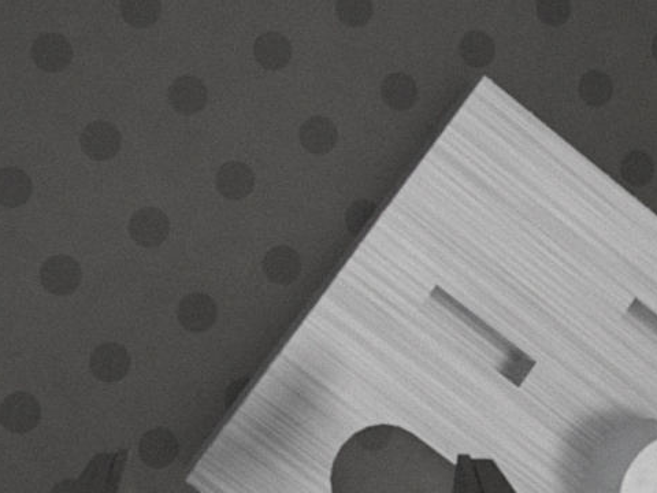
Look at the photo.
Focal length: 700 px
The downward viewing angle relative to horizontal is 78°.
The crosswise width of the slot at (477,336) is 0.4 inches.
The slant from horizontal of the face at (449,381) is 0°.
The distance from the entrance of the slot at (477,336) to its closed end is 0.4 inches.
